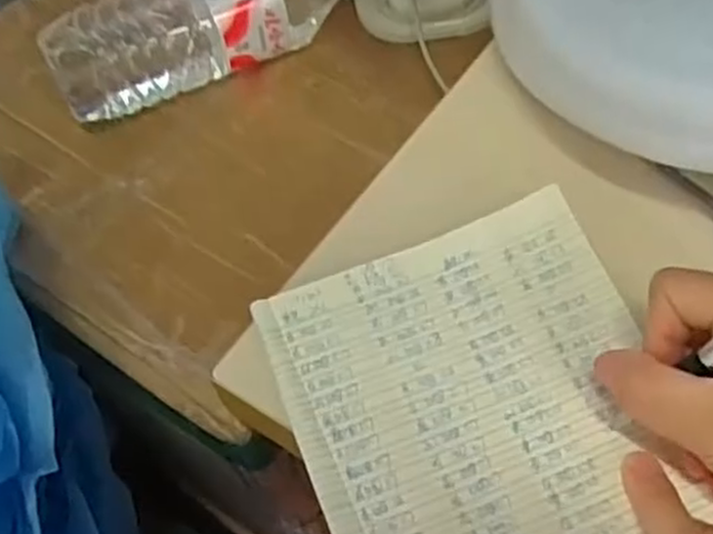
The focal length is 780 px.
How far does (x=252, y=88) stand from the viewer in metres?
0.56

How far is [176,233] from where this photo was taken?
18.68 inches

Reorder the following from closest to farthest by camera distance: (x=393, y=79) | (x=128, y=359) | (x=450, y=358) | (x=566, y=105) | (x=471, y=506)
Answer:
(x=471, y=506), (x=450, y=358), (x=566, y=105), (x=128, y=359), (x=393, y=79)

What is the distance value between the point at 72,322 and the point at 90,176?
111 mm

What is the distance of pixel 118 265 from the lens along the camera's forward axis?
46.4 centimetres

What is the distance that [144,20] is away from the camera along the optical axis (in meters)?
0.54

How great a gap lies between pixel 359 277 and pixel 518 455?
0.349 feet

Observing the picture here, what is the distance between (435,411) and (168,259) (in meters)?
0.21

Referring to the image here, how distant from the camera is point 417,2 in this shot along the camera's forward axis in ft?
1.83

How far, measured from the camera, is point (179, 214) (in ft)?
1.59

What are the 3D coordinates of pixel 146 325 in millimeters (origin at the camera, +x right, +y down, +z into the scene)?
(-117, 33, 439)

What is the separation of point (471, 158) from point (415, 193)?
0.04m

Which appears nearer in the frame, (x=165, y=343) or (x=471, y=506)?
(x=471, y=506)

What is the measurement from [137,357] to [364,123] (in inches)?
8.40

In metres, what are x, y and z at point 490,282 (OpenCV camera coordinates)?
(0.061, 0.007, 0.352)

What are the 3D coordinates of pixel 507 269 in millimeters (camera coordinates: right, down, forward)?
(68, 2, 354)

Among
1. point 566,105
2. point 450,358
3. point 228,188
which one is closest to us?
point 450,358

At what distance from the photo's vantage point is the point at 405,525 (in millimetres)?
294

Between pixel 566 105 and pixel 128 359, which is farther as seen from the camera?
pixel 128 359

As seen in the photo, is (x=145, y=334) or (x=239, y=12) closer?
(x=145, y=334)

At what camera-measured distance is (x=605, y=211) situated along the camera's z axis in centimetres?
37.9

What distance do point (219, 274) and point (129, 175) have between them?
0.361ft

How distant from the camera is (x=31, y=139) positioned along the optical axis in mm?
542
